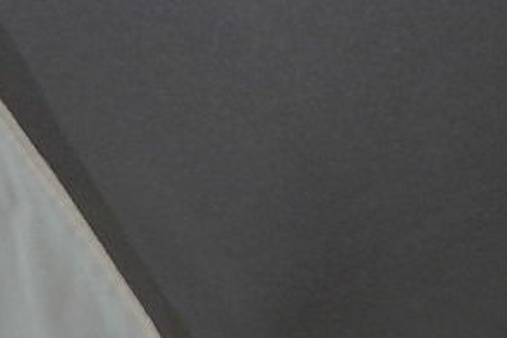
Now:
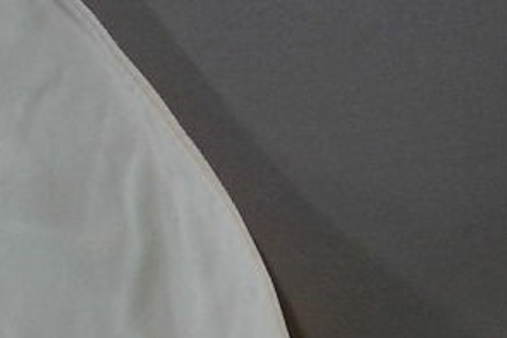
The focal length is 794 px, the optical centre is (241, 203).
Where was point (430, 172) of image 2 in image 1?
[304, 199]
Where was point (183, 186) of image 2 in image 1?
[20, 210]
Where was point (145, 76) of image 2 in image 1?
out of view
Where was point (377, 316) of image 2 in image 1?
out of view
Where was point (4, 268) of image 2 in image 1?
out of view
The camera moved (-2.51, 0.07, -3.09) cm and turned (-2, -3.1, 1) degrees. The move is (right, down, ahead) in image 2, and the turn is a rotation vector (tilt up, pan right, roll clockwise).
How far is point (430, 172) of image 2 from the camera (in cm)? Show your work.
In image 1: (304, 199)
Lens distortion: small
Without the rotation = (304, 199) rotated by (2, 3.1, -1) degrees = (347, 170)
Parallax in x = 347 - 430 = -83 px
Pixels from centre = 347 - 241 = 106 px
Depth = (focal length * move right - pixels from centre * move ahead) / parallax = (794 * (-2.51) - 106 * (-3.09)) / (-83) = (-1992.94 - (-327.54)) / (-83) = -1665.4 / (-83) = 20.1 cm
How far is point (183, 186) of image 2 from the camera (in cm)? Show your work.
In image 1: (20, 210)
Lens distortion: small
Without the rotation = (20, 210) rotated by (2, 3.1, -1) degrees = (66, 186)
Parallax in x = 66 - 183 = -117 px
Pixels from centre = 66 - 241 = -175 px
Depth = (focal length * move right - pixels from centre * move ahead) / parallax = (794 * (-2.51) - (-175) * (-3.09)) / (-117) = (-1992.94 - 540.75) / (-117) = -2533.69 / (-117) = 21.7 cm
